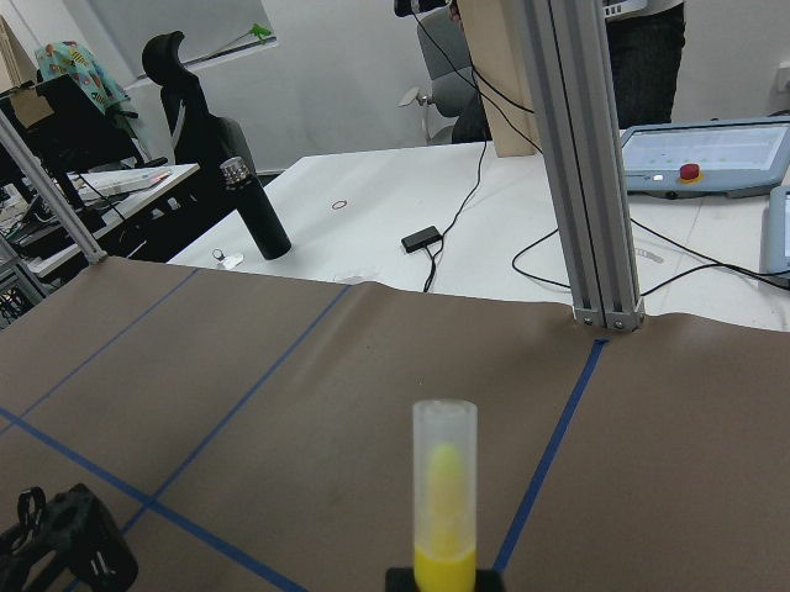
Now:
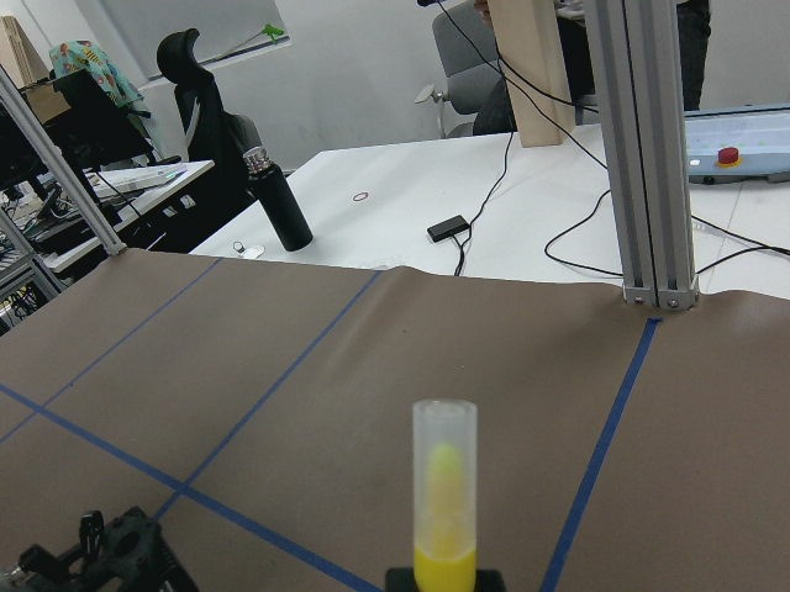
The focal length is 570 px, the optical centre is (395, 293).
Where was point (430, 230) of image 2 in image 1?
[404, 240]
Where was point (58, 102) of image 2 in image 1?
[41, 107]
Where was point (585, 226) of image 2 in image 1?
[551, 240]
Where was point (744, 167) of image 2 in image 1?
[705, 183]
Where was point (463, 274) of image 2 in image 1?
[431, 288]
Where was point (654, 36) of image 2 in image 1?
[588, 78]
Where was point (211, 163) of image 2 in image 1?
[196, 166]
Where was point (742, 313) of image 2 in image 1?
[682, 336]
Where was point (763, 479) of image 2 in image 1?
[687, 499]
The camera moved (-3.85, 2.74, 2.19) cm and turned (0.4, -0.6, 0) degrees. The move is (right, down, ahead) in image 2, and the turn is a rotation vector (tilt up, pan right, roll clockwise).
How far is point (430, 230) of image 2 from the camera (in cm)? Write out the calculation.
Match in image 1: (404, 240)
Lens distortion: small
With the camera's turn undone = (404, 240) rotated by (-0.4, 0.6, 0) degrees = (410, 244)
Shift in x = 410 - 430 = -20 px
Pixels from centre = 410 - 395 = 15 px
Depth = (focal length × move right - pixels from centre × move ahead) / shift = (570 × (-3.85) - 15 × 2.19) / (-20) = (-2194.5 - 32.85) / (-20) = -2227.35 / (-20) = 111.4 cm
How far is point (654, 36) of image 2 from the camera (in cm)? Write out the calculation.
Match in image 1: (588, 78)
Lens distortion: small
With the camera's turn undone = (588, 78) rotated by (-0.4, 0.6, 0) degrees = (594, 82)
Shift in x = 594 - 654 = -60 px
Pixels from centre = 594 - 395 = 199 px
Depth = (focal length × move right - pixels from centre × move ahead) / shift = (570 × (-3.85) - 199 × 2.19) / (-60) = (-2194.5 - 435.81) / (-60) = -2630.31 / (-60) = 43.8 cm
